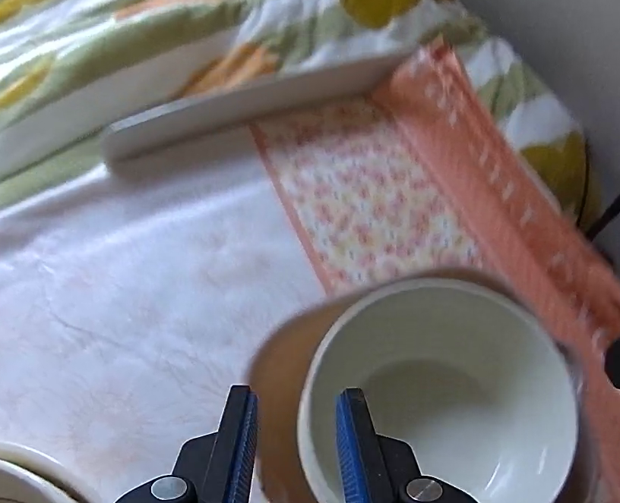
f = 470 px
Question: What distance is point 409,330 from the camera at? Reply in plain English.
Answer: 17.8 cm.

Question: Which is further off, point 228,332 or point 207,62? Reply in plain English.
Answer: My answer is point 207,62.

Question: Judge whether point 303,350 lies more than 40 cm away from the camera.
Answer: no

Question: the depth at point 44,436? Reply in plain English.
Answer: 23.0 cm, roughly.

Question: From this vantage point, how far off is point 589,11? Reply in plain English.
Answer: Maybe 63.1 cm.

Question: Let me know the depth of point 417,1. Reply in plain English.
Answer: That's 66.5 cm.

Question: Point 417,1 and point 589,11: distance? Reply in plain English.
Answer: Looks like 31.4 cm.

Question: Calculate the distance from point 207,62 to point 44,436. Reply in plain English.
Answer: About 58.2 cm.

